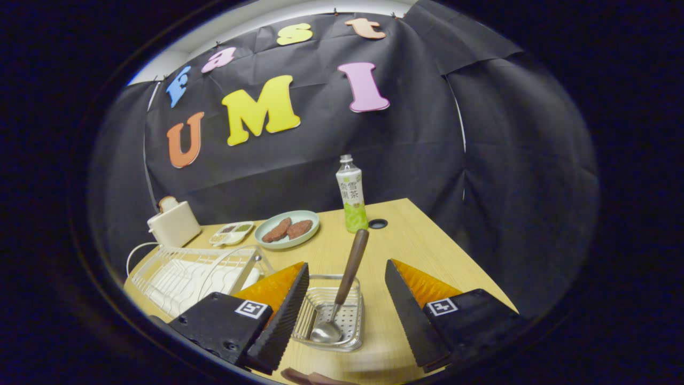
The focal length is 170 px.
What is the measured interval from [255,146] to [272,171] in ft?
0.47

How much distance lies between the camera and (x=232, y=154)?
0.60 meters

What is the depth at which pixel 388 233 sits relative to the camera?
38.9cm

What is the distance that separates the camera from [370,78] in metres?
0.51

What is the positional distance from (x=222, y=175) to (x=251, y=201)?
209mm

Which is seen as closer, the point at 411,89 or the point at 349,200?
the point at 349,200

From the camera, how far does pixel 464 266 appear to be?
220 millimetres

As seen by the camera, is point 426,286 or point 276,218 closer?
point 426,286

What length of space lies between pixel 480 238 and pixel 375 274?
579 millimetres

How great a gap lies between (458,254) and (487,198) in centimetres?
42.4

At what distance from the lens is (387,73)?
497mm

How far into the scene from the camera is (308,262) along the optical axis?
1.110 feet

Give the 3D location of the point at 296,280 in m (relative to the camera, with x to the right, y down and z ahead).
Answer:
(-0.037, 0.071, 0.110)

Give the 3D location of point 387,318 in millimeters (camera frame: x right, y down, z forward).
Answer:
(56, 192, 173)

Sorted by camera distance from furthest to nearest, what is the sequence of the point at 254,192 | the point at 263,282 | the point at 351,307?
the point at 254,192 → the point at 351,307 → the point at 263,282

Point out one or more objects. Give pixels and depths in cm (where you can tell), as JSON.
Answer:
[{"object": "bottle", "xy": [350, 195], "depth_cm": 37.2}, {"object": "small tray", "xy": [231, 232], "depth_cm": 49.5}, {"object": "white dish rack", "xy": [187, 272]}, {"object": "pale green plate", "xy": [286, 229], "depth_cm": 44.4}, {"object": "counter", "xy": [417, 251], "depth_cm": 30.1}, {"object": "spoon", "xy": [342, 299]}]

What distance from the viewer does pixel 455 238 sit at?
715 mm

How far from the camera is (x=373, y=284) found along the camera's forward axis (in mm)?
247
